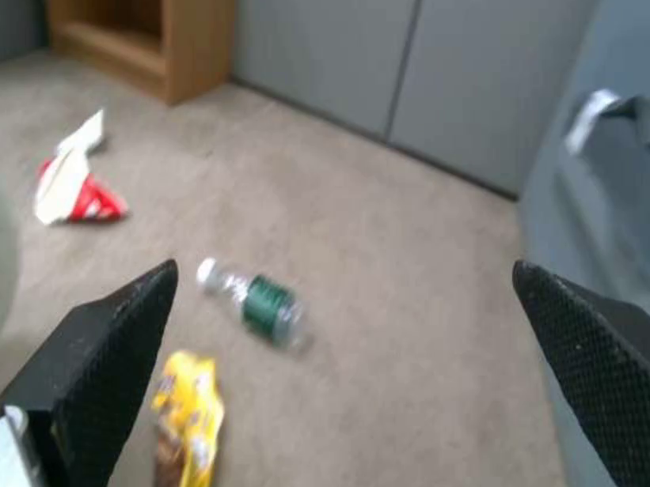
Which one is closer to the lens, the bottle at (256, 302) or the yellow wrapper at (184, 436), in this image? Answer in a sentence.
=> That would be the yellow wrapper.
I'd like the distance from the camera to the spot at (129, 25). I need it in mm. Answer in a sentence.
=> It's 1187 millimeters away.
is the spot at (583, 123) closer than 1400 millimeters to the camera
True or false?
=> True
